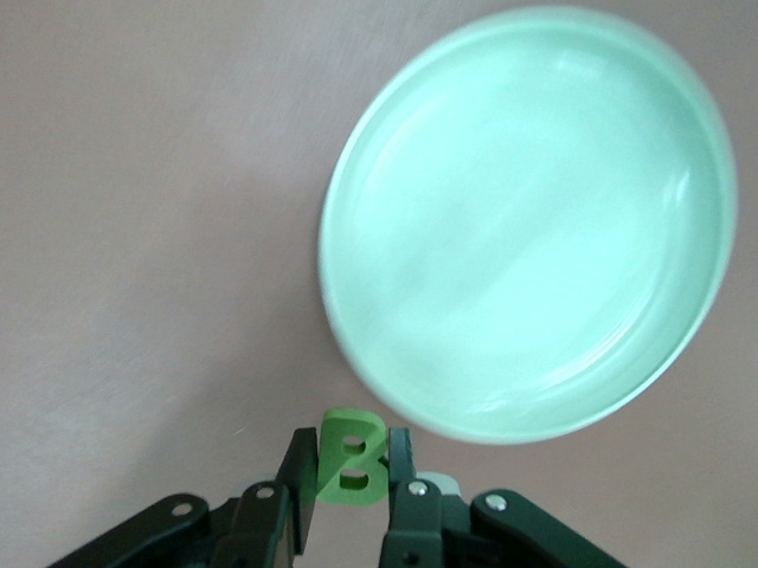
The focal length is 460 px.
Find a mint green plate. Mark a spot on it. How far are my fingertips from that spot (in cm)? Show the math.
Where the fingertips would meet: at (351, 452), depth ≈ 16.4 cm
Mint green plate: at (521, 226), depth ≈ 23.2 cm
Ahead = object depth − fingertip depth = 23.2 − 16.4 = 6.8 cm
Right of the fingertips ≈ 8.2 cm
Down from the fingertips ≈ -9.0 cm
Total distance = √(ahead² + right² + down²) = √(6.8² + 8.2² + (-9.0)²) = 13.9 cm
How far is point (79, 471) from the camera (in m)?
0.242
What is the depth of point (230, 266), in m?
0.224
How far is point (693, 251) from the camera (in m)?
0.230
